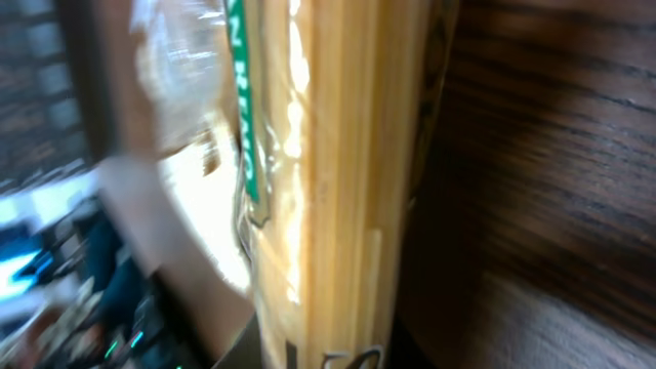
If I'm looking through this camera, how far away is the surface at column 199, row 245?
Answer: 11.4 in
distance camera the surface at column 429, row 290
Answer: 4.5 in
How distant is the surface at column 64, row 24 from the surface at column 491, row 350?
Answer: 17.3 in
